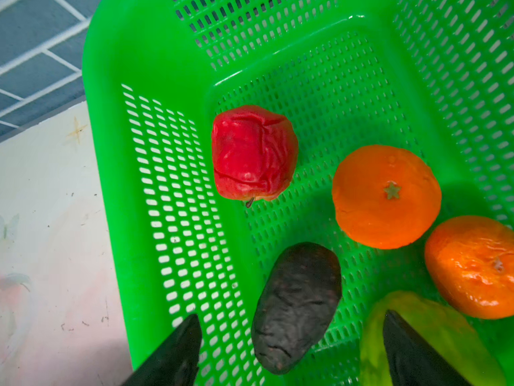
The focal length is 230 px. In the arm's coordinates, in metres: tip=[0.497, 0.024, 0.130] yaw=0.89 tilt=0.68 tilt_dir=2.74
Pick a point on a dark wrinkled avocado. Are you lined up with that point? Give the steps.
Dark wrinkled avocado: pixel (295, 304)
Where the gripper would land if lowered straight down: (300, 297)
Offset right in the picture ~ -0.003 m
Offset up in the picture ~ -0.004 m
Picture right, in the arm's axes = (cos(yaw), sin(yaw)) = (cos(0.89), sin(0.89)) = (0.629, 0.777)
Picture up, in the arm's axes = (-sin(yaw), cos(yaw)) = (-0.777, 0.629)
Move = offset right * picture right + offset up * picture up = -0.003 * (0.629, 0.777) + (-0.004) * (-0.777, 0.629) = (0.001, -0.005) m
Target = tip + move = (0.497, 0.024) + (0.001, -0.005) = (0.498, 0.019) m
Length of the move = sqrt(0.001**2 + (-0.005)**2) = 0.005 m
Lined up (within 0.02 m)? 0.005 < 0.02, so yes
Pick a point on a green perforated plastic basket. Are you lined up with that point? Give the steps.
Green perforated plastic basket: pixel (108, 151)
Where the gripper would land if lowered straight down: (300, 297)
Offset right in the picture ~ -0.117 m
Offset up in the picture ~ 0.083 m
Picture right, in the arm's axes = (cos(yaw), sin(yaw)) = (cos(0.89), sin(0.89)) = (0.629, 0.777)
Picture up, in the arm's axes = (-sin(yaw), cos(yaw)) = (-0.777, 0.629)
Move = offset right * picture right + offset up * picture up = -0.117 * (0.629, 0.777) + 0.083 * (-0.777, 0.629) = (-0.138, -0.039) m
Target = tip + move = (0.497, 0.024) + (-0.138, -0.039) = (0.359, -0.015) m
Length of the move = sqrt((-0.138)**2 + (-0.039)**2) = 0.143 m
Lined up (within 0.02 m)? 0.143 >= 0.02, so no
